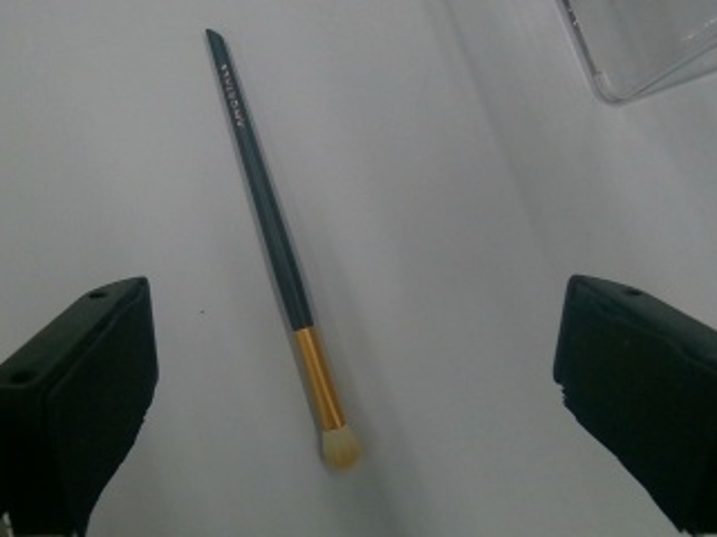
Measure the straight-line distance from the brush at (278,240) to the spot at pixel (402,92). 2.7 inches
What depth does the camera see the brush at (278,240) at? 6.5 inches
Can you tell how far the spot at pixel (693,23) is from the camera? 7.2 inches
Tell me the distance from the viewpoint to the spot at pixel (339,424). 6.3 inches
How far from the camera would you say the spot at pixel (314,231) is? 6.6 inches
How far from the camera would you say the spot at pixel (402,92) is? 6.9 inches
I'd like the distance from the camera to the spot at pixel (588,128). 7.1 inches
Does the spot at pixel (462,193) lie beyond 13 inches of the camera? no
